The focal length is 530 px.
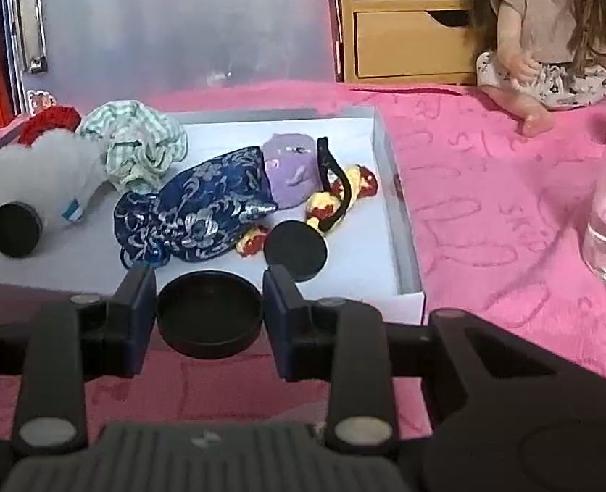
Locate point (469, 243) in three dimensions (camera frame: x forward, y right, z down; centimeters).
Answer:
(31.3, 9.9, 0.1)

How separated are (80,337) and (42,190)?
269 millimetres

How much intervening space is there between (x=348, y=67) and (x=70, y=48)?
29.0cm

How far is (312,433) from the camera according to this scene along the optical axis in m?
0.06

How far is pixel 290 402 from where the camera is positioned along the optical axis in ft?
0.72

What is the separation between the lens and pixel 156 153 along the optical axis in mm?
354

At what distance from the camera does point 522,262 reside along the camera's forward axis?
0.963 ft

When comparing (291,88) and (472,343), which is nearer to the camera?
(472,343)

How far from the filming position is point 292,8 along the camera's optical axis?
49.9 cm

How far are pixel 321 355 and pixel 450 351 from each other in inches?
1.01

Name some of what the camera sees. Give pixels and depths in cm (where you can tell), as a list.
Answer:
- doll (547, 4): 44.6 cm
- blue patterned pouch (200, 214): 27.3 cm
- white shallow box (401, 257)
- green checked cloth (140, 141): 33.7 cm

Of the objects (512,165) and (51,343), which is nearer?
(51,343)

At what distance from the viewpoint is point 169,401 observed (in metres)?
0.22

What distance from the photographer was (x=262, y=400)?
0.728 feet

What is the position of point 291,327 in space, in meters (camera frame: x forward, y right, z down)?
(0.101, -0.002, 0.015)

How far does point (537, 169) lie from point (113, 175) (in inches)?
12.16

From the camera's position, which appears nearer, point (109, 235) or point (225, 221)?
point (225, 221)

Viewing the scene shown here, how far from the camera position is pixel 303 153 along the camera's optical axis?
1.097ft
